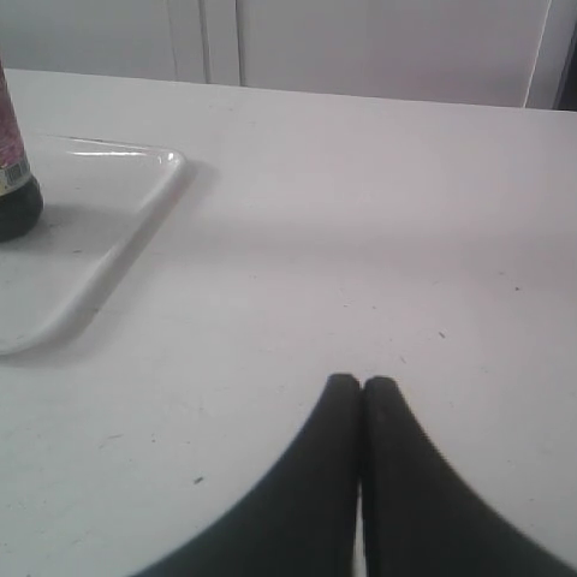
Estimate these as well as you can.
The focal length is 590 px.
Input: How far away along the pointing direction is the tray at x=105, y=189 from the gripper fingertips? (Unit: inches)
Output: 15.2
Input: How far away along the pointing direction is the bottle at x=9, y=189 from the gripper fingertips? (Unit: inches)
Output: 11.8
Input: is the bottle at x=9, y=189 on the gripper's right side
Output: No
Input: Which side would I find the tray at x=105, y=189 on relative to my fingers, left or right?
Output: left
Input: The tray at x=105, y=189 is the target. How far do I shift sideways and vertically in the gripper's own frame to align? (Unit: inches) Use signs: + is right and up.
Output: -8.2, -1.7
